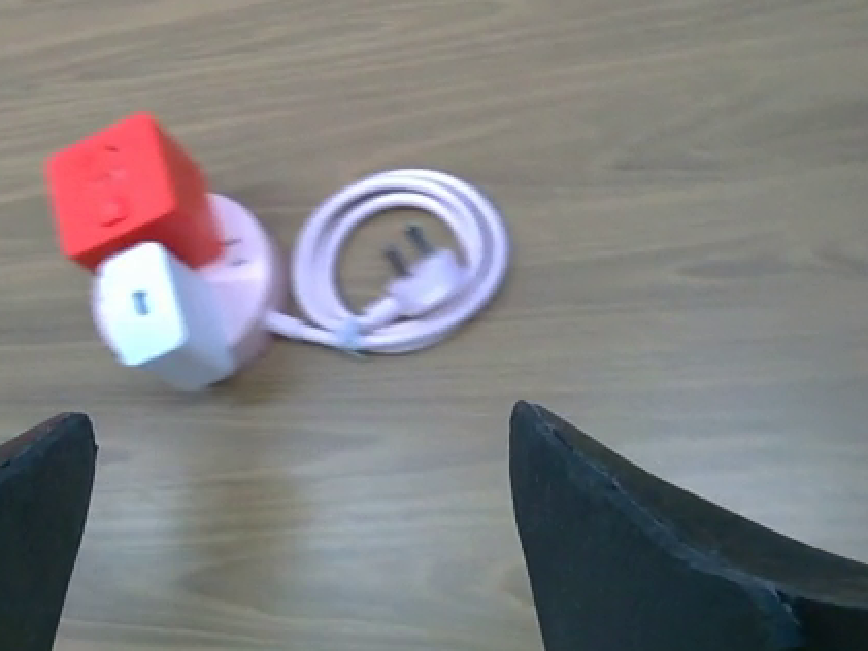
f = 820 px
### Rotate this image 180 degrees: would the plug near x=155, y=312 then appear lower than the red cube socket?
no

### Suppose the photo fades out column by column, beginning on the right. Is the red cube socket gone before the middle of the picture?
no

### If the plug were pushed to the right in the image, would it end up nearer the photo's centre?
yes

